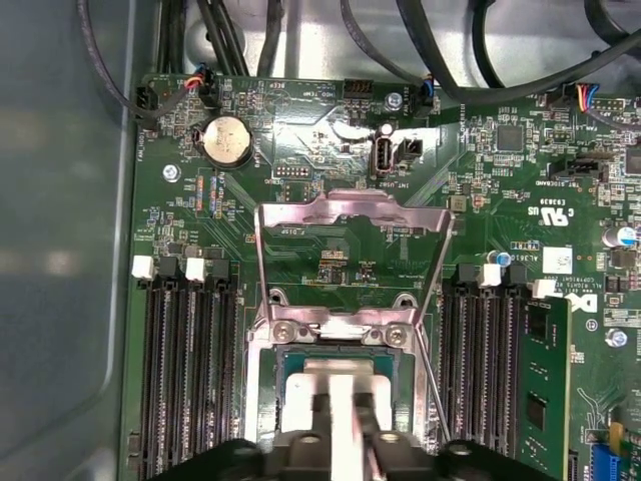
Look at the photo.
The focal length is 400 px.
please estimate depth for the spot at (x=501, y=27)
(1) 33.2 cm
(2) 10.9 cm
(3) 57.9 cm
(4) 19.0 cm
(4)

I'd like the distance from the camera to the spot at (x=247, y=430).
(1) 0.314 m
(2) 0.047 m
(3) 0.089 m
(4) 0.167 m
(4)

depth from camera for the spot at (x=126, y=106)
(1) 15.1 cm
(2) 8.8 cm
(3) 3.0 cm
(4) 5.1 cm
(1)

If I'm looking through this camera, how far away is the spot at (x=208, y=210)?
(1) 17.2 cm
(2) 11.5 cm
(1)

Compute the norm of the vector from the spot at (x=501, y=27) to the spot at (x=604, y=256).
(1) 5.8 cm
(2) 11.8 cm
(2)

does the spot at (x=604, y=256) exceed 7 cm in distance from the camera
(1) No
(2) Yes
(2)

